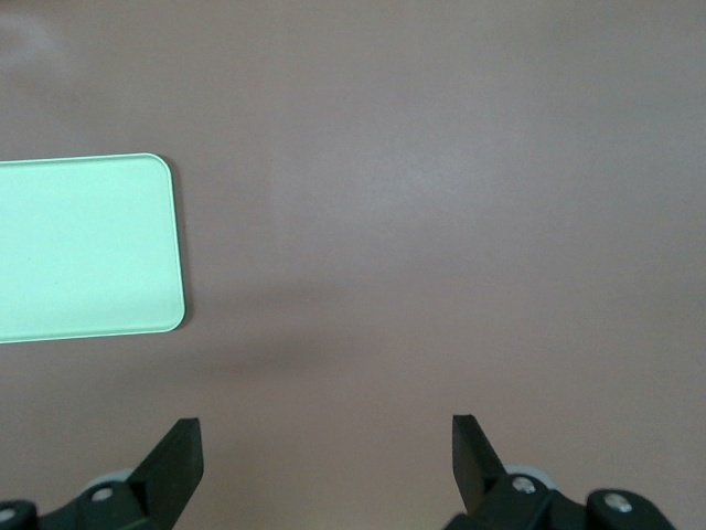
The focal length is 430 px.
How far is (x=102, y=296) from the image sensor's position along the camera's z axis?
64.0cm

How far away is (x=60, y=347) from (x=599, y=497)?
756mm

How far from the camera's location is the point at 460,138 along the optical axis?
63.7 cm

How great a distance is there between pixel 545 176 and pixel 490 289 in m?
0.192

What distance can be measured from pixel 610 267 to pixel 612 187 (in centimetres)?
12.5

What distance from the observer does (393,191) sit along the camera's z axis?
642 mm

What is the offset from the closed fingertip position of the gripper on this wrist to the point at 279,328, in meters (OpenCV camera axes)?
(-0.106, 0.035, 0.494)

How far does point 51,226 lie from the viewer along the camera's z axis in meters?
0.626

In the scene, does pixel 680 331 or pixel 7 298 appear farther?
pixel 680 331

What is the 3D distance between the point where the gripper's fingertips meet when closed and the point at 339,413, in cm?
53.9

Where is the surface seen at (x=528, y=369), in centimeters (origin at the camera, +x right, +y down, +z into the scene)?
(27.5, 16.3, 67.6)

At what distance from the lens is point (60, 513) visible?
0.342 ft

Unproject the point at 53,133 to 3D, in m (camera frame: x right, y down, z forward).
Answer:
(-0.442, -0.196, 0.618)

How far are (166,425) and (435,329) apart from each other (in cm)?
44.9

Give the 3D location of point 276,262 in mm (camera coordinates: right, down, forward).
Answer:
(-120, -7, 648)

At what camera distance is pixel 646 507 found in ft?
0.306

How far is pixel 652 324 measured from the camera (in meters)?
0.674

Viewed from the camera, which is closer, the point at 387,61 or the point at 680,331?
the point at 387,61

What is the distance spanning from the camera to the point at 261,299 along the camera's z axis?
2.141ft

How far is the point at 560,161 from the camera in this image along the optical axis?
0.645 metres

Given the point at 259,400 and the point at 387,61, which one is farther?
the point at 259,400

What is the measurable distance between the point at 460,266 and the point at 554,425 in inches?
12.00

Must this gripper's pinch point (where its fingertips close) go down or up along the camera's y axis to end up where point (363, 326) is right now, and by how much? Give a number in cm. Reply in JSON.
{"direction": "down", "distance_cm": 3.2}

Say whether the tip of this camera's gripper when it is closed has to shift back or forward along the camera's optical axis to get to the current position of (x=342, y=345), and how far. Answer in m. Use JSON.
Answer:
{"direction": "forward", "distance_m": 0.499}

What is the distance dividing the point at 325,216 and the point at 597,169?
420 millimetres
